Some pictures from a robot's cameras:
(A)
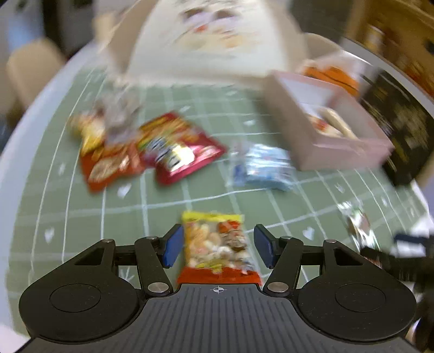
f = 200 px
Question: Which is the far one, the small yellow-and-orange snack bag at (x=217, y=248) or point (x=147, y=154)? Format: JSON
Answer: {"answer": "point (x=147, y=154)"}

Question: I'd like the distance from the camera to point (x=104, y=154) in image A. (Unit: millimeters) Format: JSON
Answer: {"answer_mm": 221}

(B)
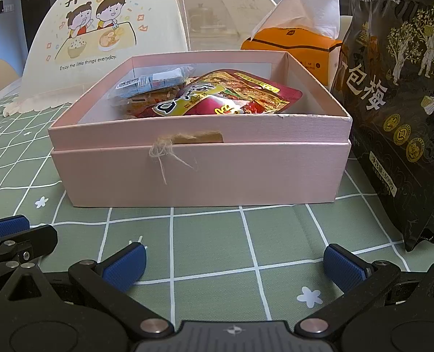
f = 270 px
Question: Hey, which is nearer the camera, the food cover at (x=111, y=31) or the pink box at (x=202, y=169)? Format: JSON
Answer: {"answer": "pink box"}

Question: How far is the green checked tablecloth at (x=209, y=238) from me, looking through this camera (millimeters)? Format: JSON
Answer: {"answer_mm": 166}

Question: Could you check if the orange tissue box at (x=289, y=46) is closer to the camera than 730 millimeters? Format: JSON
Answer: {"answer": true}

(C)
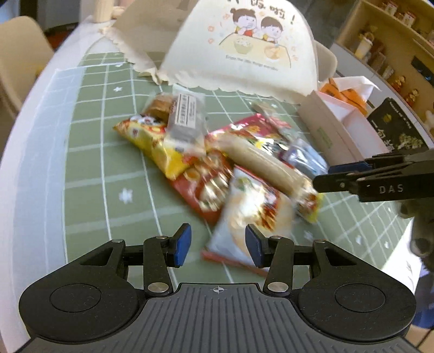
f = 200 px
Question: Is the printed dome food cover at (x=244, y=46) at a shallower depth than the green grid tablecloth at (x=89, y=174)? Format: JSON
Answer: {"answer": false}

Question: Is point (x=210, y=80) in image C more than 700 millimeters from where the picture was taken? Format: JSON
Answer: {"answer": false}

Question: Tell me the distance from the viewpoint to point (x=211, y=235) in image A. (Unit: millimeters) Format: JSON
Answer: {"answer_mm": 184}

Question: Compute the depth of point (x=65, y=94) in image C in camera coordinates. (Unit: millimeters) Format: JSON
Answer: {"answer_mm": 243}

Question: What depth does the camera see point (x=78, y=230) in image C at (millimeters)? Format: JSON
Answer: {"answer_mm": 155}

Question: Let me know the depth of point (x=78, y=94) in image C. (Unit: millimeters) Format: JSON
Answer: {"answer_mm": 250}

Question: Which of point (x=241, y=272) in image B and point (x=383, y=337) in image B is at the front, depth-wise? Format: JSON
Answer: {"answer": "point (x=383, y=337) in image B"}

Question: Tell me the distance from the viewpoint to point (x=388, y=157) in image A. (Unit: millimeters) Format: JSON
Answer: {"answer_mm": 304}

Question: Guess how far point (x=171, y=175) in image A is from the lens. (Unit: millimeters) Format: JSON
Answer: {"answer_mm": 219}

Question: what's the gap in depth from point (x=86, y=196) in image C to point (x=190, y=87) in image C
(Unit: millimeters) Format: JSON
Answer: {"answer_mm": 160}

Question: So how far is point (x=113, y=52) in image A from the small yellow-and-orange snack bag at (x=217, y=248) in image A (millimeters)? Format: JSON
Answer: {"answer_mm": 668}

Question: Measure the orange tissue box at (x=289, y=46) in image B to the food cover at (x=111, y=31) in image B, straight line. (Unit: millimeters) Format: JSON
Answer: {"answer_mm": 280}

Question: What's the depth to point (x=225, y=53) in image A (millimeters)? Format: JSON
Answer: {"answer_mm": 371}

